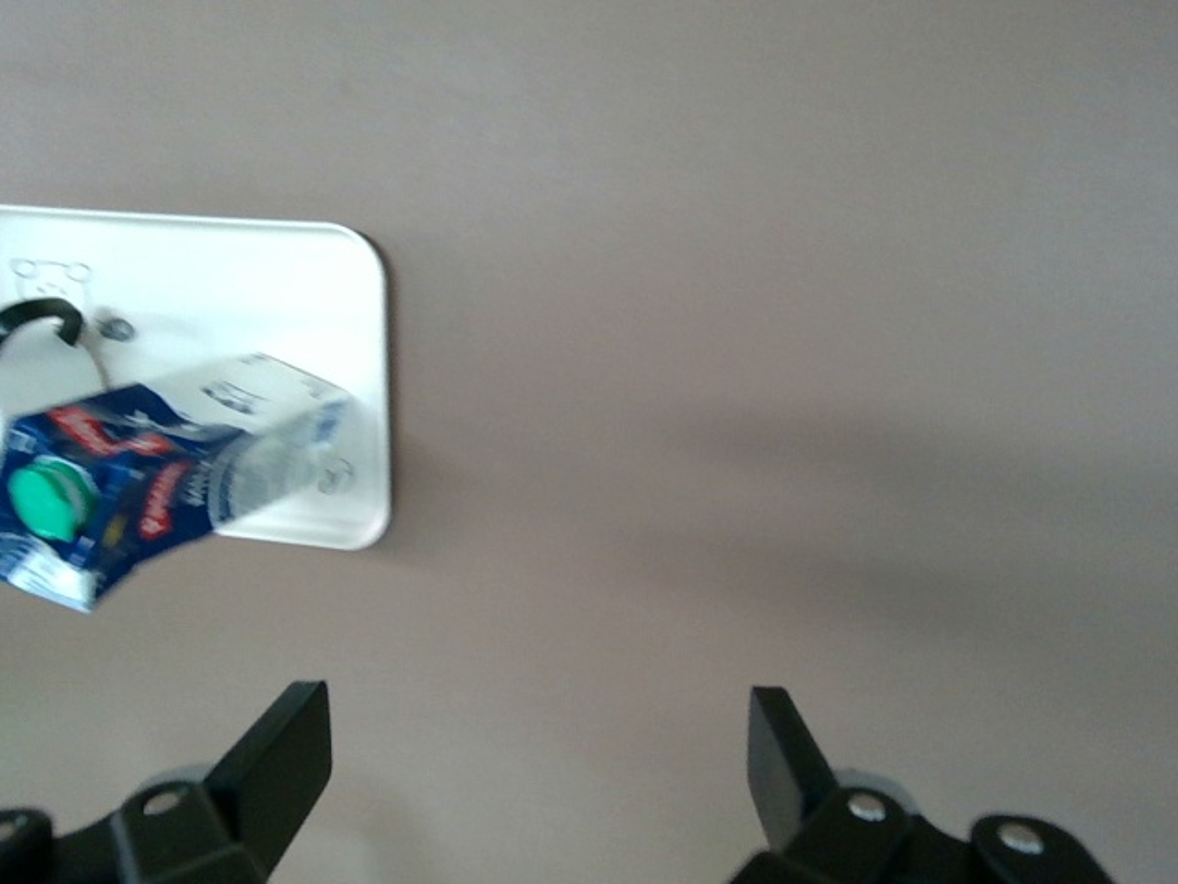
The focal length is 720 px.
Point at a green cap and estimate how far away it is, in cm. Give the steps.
Position in the image: (50, 492)
Endpoints: (52, 461), (52, 538)
Apparent span = 538 - 461 = 77 px
Physical span: about 3.3 cm
Distance from the camera = focal length * physical span / apparent span = 720 * 3.3 / 77 = 30.9 cm
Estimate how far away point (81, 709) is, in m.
0.59
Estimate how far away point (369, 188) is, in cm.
44.3
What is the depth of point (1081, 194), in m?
0.39
